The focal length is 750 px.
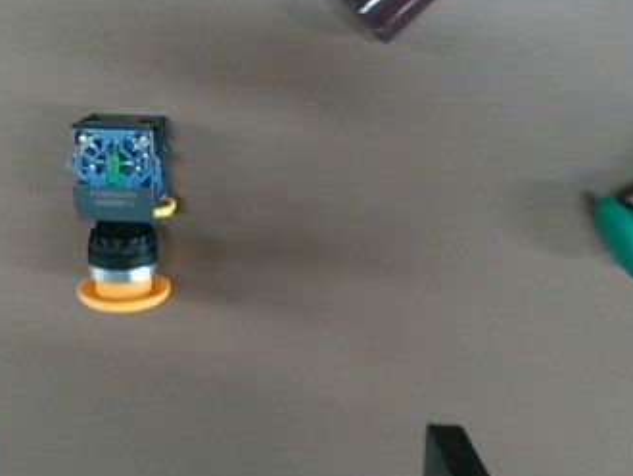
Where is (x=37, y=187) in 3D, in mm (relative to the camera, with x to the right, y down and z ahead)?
(-123, -22, 318)

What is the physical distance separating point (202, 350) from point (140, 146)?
4.28 inches

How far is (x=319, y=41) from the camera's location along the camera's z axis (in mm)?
296

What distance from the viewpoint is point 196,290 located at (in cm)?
33.7

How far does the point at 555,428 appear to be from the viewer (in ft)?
1.195

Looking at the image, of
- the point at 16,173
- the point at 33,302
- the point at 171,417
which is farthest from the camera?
the point at 171,417

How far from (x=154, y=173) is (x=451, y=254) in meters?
0.133

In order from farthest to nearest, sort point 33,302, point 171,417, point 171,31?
point 171,417 → point 33,302 → point 171,31

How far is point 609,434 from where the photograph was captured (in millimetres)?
366

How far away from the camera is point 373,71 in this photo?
301mm

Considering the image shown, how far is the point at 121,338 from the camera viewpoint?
346mm

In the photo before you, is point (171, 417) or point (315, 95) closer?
point (315, 95)

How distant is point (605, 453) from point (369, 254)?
15.2 centimetres

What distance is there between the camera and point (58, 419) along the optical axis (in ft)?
1.187

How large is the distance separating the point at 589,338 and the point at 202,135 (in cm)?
19.5

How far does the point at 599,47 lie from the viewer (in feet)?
0.979

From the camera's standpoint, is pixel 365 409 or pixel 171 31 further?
pixel 365 409

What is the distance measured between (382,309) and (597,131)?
0.389ft

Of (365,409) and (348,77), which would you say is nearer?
(348,77)

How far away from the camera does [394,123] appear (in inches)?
12.17

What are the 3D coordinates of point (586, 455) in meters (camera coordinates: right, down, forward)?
(0.127, 0.102, 0.370)

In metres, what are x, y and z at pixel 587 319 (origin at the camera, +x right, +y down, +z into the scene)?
(0.120, 0.035, 0.343)

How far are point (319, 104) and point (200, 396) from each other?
0.495 feet
